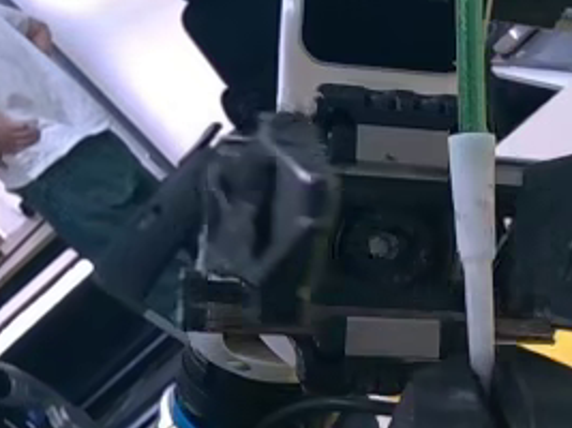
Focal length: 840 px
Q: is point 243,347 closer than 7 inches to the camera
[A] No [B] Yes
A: [A] No
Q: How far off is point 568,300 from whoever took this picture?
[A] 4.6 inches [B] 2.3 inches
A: [A] 4.6 inches
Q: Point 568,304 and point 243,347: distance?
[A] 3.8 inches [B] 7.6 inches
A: [B] 7.6 inches
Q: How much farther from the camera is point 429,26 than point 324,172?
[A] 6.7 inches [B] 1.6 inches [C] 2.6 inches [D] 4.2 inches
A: [B] 1.6 inches
